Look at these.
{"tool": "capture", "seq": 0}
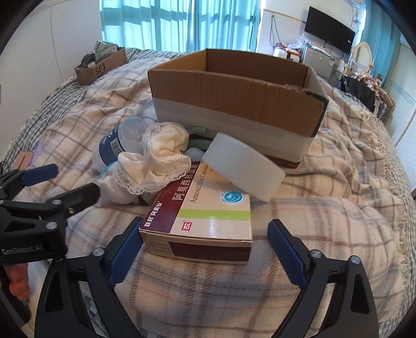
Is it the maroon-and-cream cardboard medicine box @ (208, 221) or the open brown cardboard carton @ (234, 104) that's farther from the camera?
the open brown cardboard carton
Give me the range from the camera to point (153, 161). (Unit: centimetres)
13.2cm
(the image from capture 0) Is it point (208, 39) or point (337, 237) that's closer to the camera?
point (337, 237)
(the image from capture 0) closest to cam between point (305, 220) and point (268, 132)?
point (305, 220)
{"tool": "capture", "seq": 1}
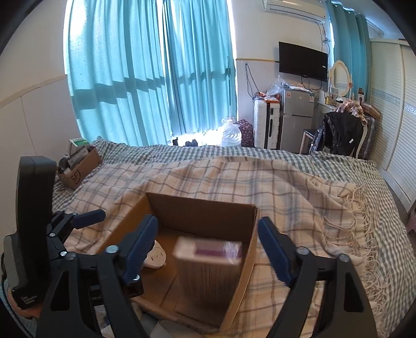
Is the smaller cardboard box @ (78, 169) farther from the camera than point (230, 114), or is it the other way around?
point (230, 114)
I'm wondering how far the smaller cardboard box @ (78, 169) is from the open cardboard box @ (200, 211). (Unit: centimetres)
58.5cm
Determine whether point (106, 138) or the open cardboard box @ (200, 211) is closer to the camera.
the open cardboard box @ (200, 211)
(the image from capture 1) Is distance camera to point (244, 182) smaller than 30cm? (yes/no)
no
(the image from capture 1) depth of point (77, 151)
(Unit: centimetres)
51.8cm
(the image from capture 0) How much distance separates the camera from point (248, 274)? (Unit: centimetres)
9.6cm
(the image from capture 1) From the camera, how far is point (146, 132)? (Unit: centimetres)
159.5cm
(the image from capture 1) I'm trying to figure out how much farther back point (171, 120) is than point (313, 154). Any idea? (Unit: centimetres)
173.9cm
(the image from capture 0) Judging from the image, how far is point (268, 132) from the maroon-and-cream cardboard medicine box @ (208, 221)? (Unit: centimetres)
11.9cm
